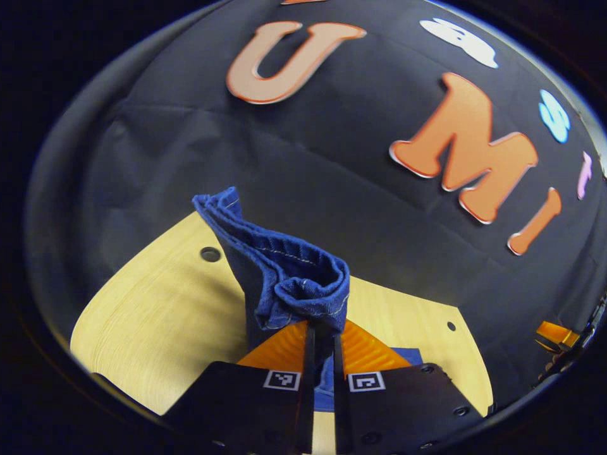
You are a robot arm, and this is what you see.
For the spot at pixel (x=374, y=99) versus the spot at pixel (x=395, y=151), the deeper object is the spot at pixel (x=395, y=151).
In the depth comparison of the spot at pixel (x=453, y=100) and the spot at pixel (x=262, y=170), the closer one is the spot at pixel (x=453, y=100).
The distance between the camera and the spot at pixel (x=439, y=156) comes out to 0.340m.
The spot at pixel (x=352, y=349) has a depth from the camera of 0.088m.
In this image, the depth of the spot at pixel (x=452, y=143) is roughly 0.310m.
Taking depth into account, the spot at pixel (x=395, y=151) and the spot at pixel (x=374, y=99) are 0.137m apart.
